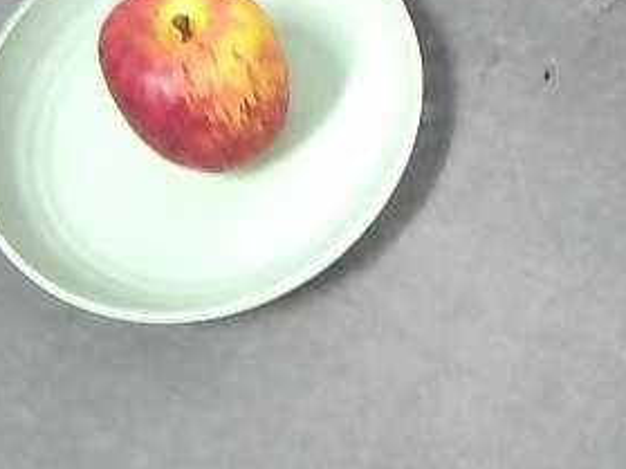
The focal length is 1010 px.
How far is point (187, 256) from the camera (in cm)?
43.2
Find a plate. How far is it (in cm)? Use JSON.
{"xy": [129, 230], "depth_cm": 43.8}
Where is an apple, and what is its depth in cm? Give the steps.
Location: (196, 70)
Endpoints: (136, 131), (260, 8)
Apparent span = √((260 - 136)² + (131 - 8)²) = 175 px
Actual span ≈ 6.9 cm
Distance from the camera = focal length · actual span / apparent span = 1010 · 6.9 / 175 = 39.8 cm
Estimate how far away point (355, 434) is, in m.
0.403
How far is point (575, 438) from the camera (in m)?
0.391
